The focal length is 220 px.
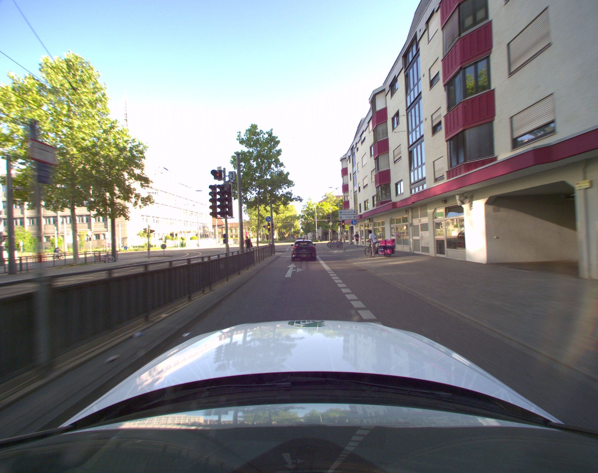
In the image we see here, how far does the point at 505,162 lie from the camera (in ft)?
24.5

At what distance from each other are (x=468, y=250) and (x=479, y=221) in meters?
1.58

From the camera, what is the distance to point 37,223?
7.21 feet

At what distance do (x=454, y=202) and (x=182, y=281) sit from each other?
42.7 ft

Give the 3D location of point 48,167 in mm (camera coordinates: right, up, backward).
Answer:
(-2563, 668, -2253)

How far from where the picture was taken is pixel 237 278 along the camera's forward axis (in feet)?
26.6

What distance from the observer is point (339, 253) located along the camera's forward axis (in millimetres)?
21016

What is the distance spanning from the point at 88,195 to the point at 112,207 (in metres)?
3.15

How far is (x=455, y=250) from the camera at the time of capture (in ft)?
39.5

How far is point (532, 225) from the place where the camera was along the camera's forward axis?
9.93 metres

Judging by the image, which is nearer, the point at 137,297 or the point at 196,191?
the point at 137,297

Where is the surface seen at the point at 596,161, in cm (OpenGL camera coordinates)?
(801, 199, -611)

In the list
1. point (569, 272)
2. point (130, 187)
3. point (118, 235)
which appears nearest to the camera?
point (569, 272)

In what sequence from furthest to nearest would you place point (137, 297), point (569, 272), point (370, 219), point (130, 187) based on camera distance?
point (370, 219), point (130, 187), point (569, 272), point (137, 297)

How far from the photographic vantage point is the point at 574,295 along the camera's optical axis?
190 inches

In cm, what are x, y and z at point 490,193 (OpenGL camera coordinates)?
(801, 174, -958)

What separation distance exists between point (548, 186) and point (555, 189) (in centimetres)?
138

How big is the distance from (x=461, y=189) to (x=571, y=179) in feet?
12.3

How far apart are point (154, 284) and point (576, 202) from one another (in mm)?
11179

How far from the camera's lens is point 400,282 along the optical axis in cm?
730

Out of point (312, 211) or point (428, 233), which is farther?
point (312, 211)

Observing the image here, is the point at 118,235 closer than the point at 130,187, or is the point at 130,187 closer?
the point at 130,187

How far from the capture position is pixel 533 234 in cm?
994
